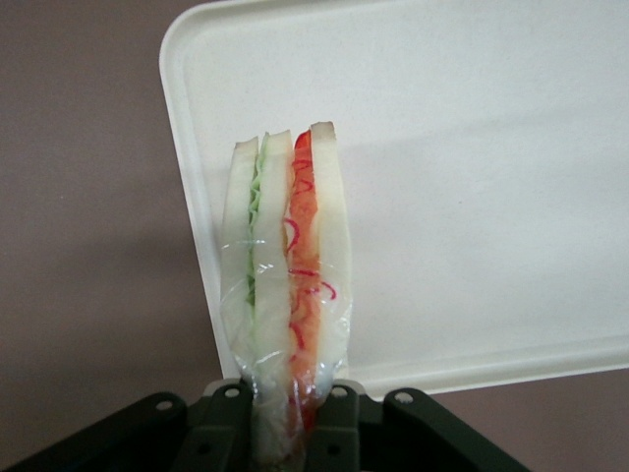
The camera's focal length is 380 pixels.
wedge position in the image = (x=286, y=285)
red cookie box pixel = can't see any red cookie box
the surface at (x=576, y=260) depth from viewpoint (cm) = 25.9
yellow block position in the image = yellow block not found
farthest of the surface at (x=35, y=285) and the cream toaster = can't see any cream toaster
